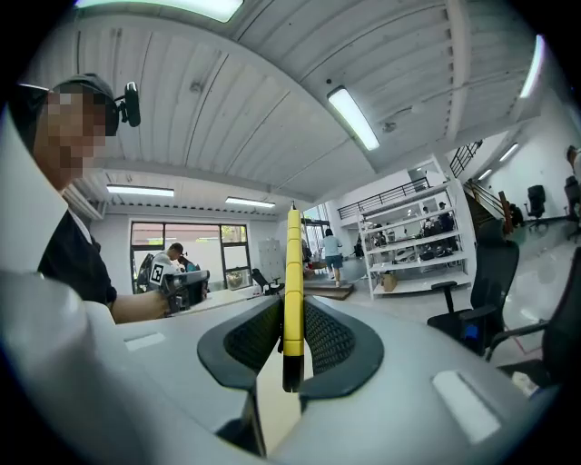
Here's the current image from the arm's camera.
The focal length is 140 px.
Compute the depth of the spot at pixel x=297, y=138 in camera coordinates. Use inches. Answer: 70.4 inches
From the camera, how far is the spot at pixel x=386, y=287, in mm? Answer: 2220 millimetres
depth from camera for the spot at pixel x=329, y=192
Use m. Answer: 3.600 metres
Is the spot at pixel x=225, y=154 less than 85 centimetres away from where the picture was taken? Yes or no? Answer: no
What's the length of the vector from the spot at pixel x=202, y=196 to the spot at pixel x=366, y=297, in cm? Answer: 434.8 centimetres
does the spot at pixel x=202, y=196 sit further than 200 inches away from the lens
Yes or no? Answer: no
